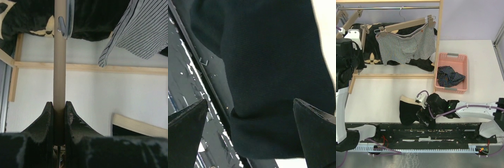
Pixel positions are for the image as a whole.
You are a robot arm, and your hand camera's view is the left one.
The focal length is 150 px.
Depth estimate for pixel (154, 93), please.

Approximately 54.8 centimetres.

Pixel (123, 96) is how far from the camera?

The camera is 54.3 centimetres from pixel (123, 96).

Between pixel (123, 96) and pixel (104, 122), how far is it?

It's about 11.0 centimetres.

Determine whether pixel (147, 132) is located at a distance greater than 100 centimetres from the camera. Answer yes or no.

No.

